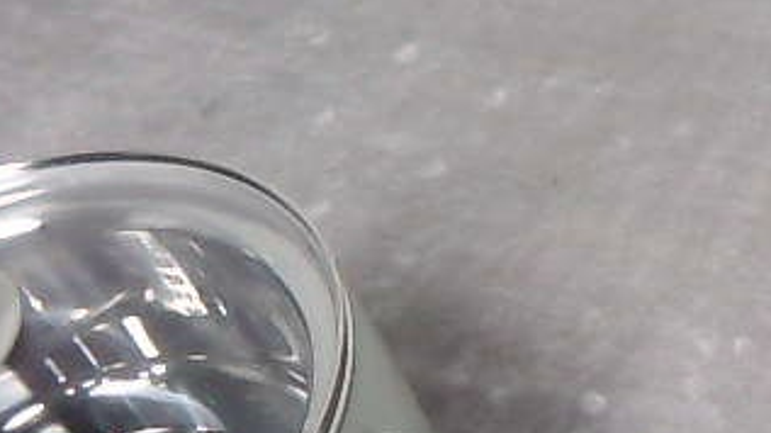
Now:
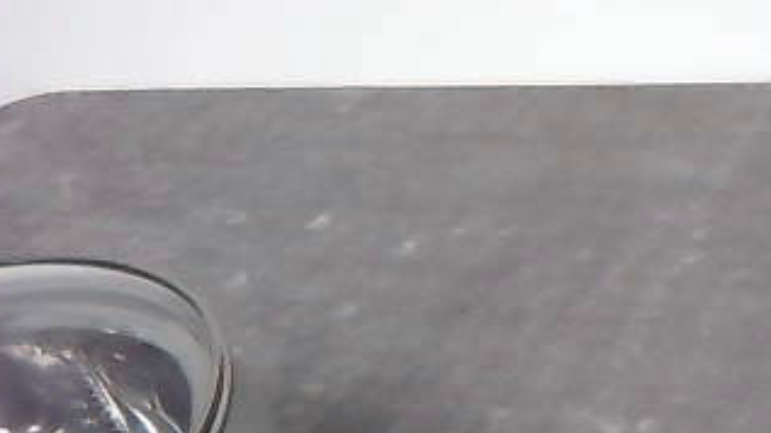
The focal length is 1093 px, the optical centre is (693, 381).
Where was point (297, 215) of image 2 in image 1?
[383, 42]
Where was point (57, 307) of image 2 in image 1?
[164, 208]
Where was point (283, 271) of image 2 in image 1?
[370, 112]
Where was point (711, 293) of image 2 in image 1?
out of view
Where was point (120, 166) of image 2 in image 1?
out of view
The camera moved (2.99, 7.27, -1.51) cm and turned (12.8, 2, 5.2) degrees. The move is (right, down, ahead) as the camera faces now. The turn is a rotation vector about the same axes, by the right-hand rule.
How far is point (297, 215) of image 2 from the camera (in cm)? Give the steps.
In image 1: (383, 42)
Lens distortion: small
Corrected for the turn = (383, 42) rotated by (-12.8, -2, -5.2) degrees = (337, 324)
Parallax in y = 324 - 215 = 109 px
Pixels from centre = 324 - 381 = -57 px
Depth = (focal length * move down - pixels from centre * move ahead) / parallax = (1093 * 7.27 - (-57) * (-1.51)) / 109 = (7946.11 - 86.07) / 109 = 7860.04 / 109 = 72.1 cm
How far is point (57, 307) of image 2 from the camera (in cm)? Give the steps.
In image 1: (164, 208)
Lens distortion: small
Corrected for the turn = (164, 208) rotated by (-12.8, -2, -5.2) degrees = (116, 503)
Parallax in y = 503 - 307 = 196 px
Pixels from centre = 503 - 381 = 122 px
Depth = (focal length * move down - pixels from centre * move ahead) / parallax = (1093 * 7.27 - 122 * (-1.51)) / 196 = (7946.11 - (-184.22)) / 196 = 8130.33 / 196 = 41.5 cm
